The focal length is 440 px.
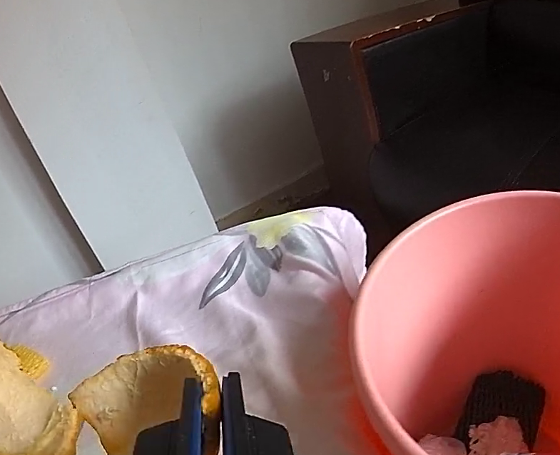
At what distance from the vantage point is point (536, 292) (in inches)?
11.48

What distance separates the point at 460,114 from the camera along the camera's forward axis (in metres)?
0.784

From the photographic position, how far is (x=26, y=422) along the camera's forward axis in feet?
0.441

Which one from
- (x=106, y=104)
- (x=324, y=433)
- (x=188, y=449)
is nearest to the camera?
(x=188, y=449)

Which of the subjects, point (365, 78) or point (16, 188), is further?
point (16, 188)

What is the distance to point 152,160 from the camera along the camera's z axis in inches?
34.61

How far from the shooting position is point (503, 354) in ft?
1.093

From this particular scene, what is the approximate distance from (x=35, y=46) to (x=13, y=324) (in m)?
0.575

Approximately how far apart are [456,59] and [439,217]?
70.5cm

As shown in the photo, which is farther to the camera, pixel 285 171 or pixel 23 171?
pixel 285 171

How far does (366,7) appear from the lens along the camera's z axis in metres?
1.272

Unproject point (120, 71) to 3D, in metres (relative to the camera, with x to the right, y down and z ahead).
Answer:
(-0.298, -0.311, 0.780)

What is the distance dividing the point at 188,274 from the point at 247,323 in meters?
0.079

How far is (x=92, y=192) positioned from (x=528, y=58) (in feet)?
3.226

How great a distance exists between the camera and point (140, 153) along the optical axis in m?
0.861

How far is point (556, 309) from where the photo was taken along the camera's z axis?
288mm

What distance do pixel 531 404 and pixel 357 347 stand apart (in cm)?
23.7

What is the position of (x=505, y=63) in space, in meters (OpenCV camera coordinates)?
(0.523, -0.380, 0.859)

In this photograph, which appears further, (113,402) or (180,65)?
(180,65)

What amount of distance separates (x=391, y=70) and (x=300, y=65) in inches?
7.19

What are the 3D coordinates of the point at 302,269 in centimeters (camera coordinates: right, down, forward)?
(1.6, 2.9, 31.3)

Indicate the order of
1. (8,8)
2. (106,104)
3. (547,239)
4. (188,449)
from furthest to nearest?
(106,104) → (8,8) → (547,239) → (188,449)

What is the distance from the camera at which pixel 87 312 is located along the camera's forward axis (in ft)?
1.140
